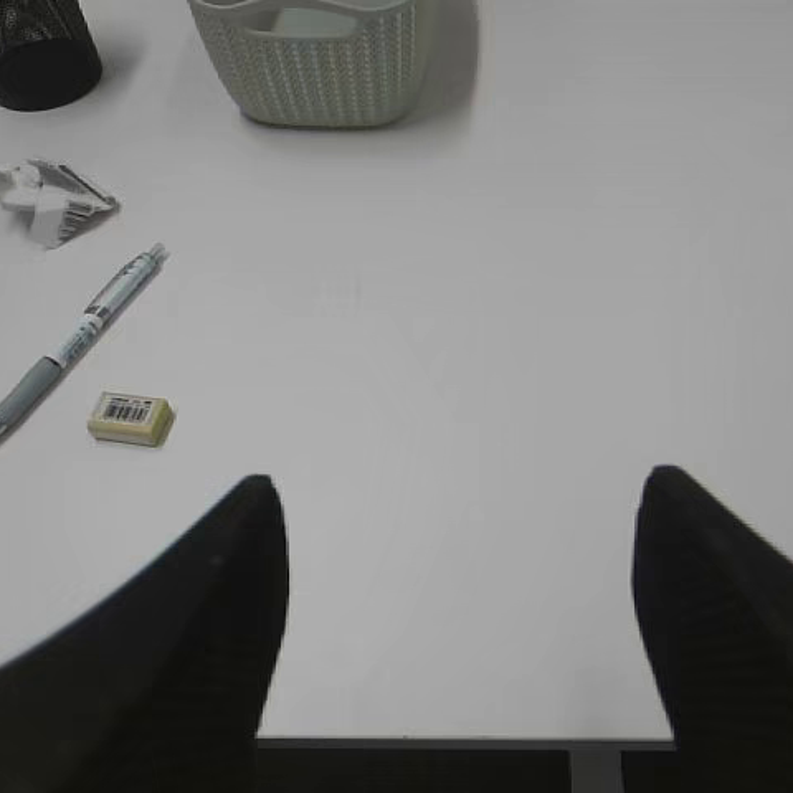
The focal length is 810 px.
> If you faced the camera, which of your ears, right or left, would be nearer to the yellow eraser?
Right.
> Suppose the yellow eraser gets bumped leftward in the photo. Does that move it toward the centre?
No.
